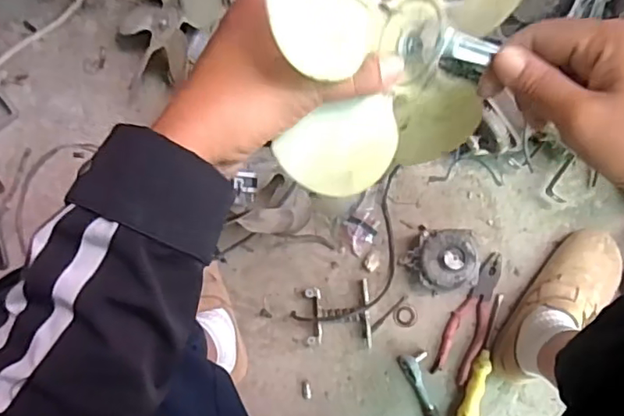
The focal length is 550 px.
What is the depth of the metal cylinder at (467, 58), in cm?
30.4
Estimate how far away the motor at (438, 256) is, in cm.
77.6
